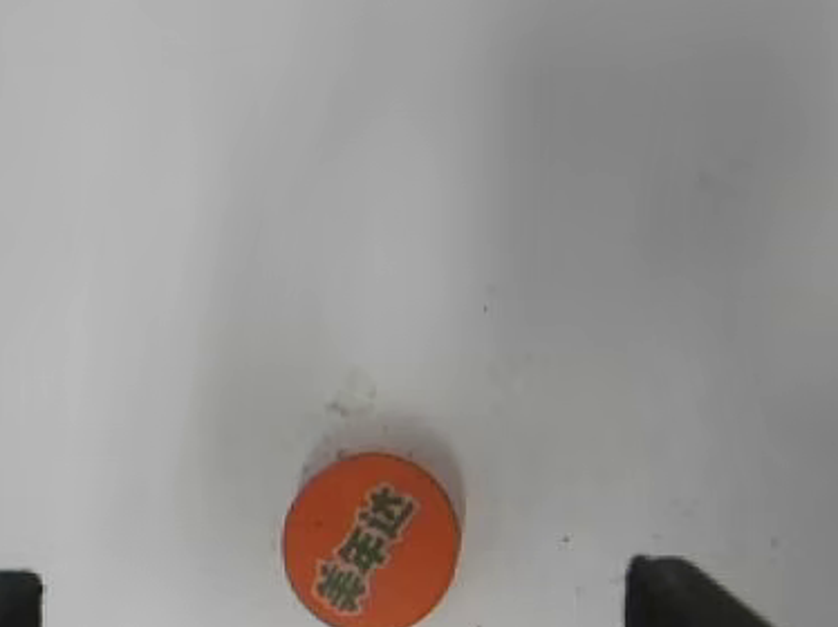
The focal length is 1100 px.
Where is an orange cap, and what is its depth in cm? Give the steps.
Position in the image: (373, 529)
Endpoints: (308, 608), (435, 481)
Size in the image = sqrt((435 - 308)^2 + (608 - 481)^2) = 180 px
Actual size ≈ 2.7 cm
Distance from the camera = focal length * actual size / size in the image = 1100 * 2.7 / 180 = 16.5 cm
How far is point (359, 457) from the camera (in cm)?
16.7
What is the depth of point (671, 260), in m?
0.167
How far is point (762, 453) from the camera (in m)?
0.167
